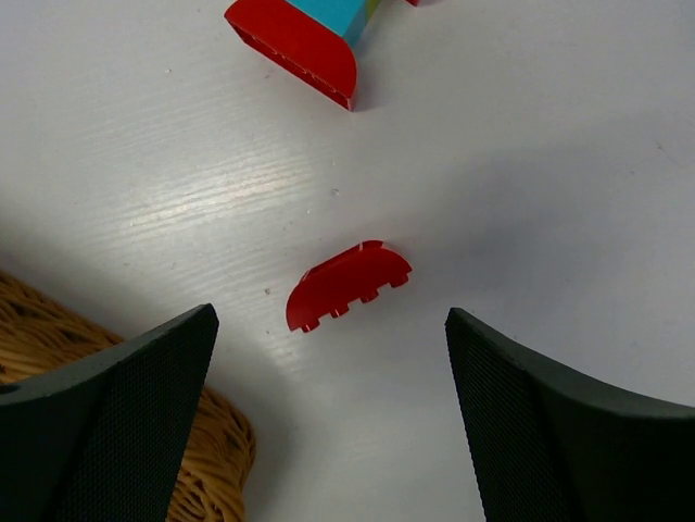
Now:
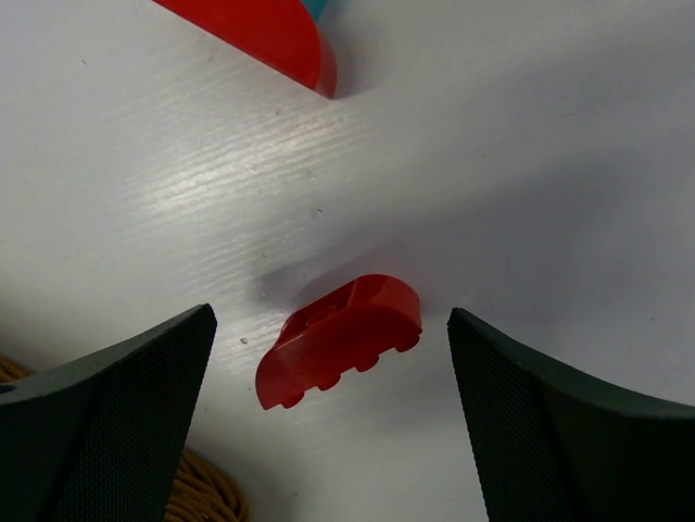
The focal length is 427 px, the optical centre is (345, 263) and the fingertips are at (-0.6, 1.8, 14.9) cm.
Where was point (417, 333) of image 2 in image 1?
[408, 271]
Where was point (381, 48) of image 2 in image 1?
[389, 81]
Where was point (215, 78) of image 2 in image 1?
[269, 90]
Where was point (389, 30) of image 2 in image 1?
[396, 70]
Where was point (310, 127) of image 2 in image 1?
[335, 129]
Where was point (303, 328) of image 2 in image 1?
[323, 270]
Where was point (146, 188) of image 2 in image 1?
[204, 166]
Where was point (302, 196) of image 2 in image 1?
[325, 179]
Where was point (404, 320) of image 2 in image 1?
[398, 259]
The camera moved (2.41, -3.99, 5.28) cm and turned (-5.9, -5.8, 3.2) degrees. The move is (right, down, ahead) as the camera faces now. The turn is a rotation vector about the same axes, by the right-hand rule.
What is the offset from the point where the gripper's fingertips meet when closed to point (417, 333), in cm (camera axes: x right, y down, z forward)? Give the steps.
Same point in image 1: (408, 271)
Lens distortion: small
Corrected for the turn = (408, 271) rotated by (5.9, 5.8, -3.2) degrees = (452, 222)
Shift in y = 222 - 333 = -111 px
Pixels from centre = 222 - 263 = -41 px
Depth = (focal length · move down - pixels from centre · move ahead) / shift = (427 · (-3.99) - (-41) · 5.28) / (-111) = (-1703.73 - (-216.48)) / (-111) = -1487.25 / (-111) = 13.4 cm
Right of the camera = (x - centre x) · depth / focal length = (417 - 345) · 13.4 / 427 = 2.3 cm
Down from the camera = (y - centre y) · depth / focal length = (333 - 263) · 13.4 / 427 = 2.2 cm
Offset = (right, down, depth) - fingertips = (2.3, 2.2, 13.4) - (-0.6, 1.8, 14.9) = (2.9, 0.4, -1.5) cm
Between the fingers? maybe
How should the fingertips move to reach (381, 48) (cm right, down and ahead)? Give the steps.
Same point in image 1: (389, 81)
Lens distortion: small
Corrected for the turn = (389, 81) rotated by (5.9, 5.8, -3.2) degrees = (425, 20)
Shift in x = 425 - 381 = 44 px
Pixels from centre = 425 - 345 = 80 px
Depth = (focal length · move right - pixels from centre · move ahead) / shift = (427 · 2.41 - 80 · 5.28) / 44 = (1029.07 - 422.4) / 44 = 606.67 / 44 = 13.8 cm
Right of the camera = (x - centre x) · depth / focal length = (381 - 345) · 13.8 / 427 = 1.2 cm
Down from the camera = (y - centre y) · depth / focal length = (48 - 263) · 13.8 / 427 = -6.9 cm
Offset = (right, down, depth) - fingertips = (1.2, -6.9, 13.8) - (-0.6, 1.8, 14.9) = (1.8, -8.7, -1.1) cm
Between the fingers? no
